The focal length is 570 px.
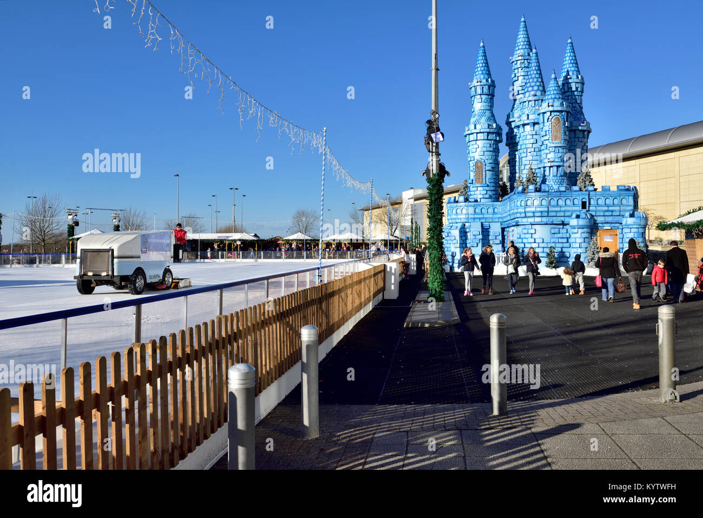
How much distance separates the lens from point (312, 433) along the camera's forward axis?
16.4 feet

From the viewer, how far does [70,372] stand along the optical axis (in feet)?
9.14

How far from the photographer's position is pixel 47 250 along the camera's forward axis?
74.2 metres

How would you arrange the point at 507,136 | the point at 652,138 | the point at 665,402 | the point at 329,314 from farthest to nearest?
1. the point at 652,138
2. the point at 507,136
3. the point at 329,314
4. the point at 665,402

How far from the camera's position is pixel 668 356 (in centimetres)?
591

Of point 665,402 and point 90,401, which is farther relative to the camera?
point 665,402

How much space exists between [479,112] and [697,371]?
40756mm

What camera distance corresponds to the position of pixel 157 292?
73.2ft

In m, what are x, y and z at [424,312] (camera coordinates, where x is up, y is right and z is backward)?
(-1.32, 1.83, -14.30)

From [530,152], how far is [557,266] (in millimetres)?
10827

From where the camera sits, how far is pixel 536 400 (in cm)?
636

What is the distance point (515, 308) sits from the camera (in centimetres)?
1588

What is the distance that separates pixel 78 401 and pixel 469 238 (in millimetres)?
42723

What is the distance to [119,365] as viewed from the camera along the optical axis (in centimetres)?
322

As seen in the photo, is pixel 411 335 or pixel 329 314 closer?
pixel 329 314

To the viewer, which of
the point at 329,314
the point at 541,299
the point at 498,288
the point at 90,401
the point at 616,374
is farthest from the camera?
the point at 498,288

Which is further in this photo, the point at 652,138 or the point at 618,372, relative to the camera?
the point at 652,138

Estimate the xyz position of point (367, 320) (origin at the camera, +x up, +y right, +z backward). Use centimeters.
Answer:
(-149, 38, -1380)

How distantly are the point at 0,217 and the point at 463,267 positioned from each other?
47.3m

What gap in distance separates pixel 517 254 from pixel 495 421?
16833mm

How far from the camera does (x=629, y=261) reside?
15.9 m

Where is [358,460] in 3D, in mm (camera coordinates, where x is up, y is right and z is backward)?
(-1553, 56, -4422)

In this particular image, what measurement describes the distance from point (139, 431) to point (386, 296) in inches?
664
